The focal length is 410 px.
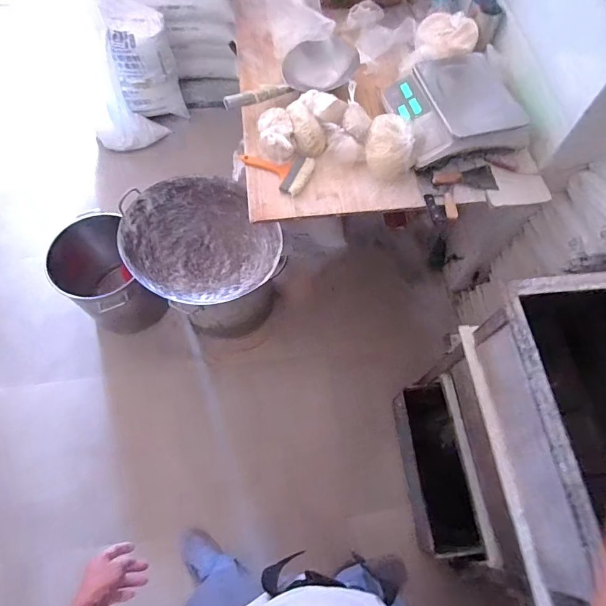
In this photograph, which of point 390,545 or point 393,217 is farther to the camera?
point 393,217

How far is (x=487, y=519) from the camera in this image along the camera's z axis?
1.117 m

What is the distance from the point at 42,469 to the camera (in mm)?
1640

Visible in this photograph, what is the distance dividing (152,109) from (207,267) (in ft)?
3.498

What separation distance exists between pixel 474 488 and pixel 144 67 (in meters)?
2.152

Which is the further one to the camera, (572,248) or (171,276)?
(171,276)

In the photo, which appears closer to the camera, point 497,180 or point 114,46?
point 497,180

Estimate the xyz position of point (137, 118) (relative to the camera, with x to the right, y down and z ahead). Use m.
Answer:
(-0.800, -0.892, 1.974)

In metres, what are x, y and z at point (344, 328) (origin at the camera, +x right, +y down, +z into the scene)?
(0.182, 0.115, 1.787)

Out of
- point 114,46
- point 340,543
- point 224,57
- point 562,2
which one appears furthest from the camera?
point 224,57

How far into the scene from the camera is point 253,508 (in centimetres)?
140.3

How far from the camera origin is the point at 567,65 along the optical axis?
3.590 ft

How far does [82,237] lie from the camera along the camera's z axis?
147.3 centimetres

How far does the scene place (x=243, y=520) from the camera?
1376 millimetres

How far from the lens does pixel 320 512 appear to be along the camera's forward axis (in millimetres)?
1399

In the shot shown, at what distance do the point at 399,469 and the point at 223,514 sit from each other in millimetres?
654

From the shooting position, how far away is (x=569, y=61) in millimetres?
1081

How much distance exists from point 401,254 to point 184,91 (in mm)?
1391

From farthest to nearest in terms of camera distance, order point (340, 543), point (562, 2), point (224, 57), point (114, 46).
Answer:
point (224, 57) → point (114, 46) → point (340, 543) → point (562, 2)

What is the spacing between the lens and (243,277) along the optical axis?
141.5cm

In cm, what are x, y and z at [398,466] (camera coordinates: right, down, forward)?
(35.6, 61.4, 151.5)

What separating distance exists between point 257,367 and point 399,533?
0.794 meters

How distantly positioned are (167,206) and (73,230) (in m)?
0.352
